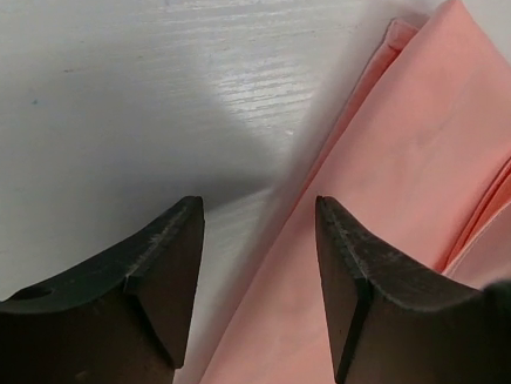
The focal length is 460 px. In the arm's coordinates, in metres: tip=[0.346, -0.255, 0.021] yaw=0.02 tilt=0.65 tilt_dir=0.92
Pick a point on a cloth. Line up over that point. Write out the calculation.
Cloth: pixel (456, 161)
Where the gripper would land: (246, 190)
Error right in the picture ≈ 0.093 m
Error up in the picture ≈ -0.005 m, after correcting for the viewing angle (in raw pixels, the point is above the landing spot)
Picture right, in the arm's axes = (cos(yaw), sin(yaw)) = (cos(0.02), sin(0.02)) = (1.000, 0.020)
Picture up, in the arm's axes = (-sin(yaw), cos(yaw)) = (-0.020, 1.000)
Move = error right × picture right + error up × picture up = 0.093 × (1.000, 0.020) + (-0.005) × (-0.020, 1.000) = (0.093, -0.003) m
Goal = tip + move = (0.346, -0.255) + (0.093, -0.003) = (0.439, -0.258) m
Length of the move = √(0.093² + (-0.003)²) = 0.093 m
Lined up before moving (within 0.02 m)? 0.093 ≥ 0.02, so no
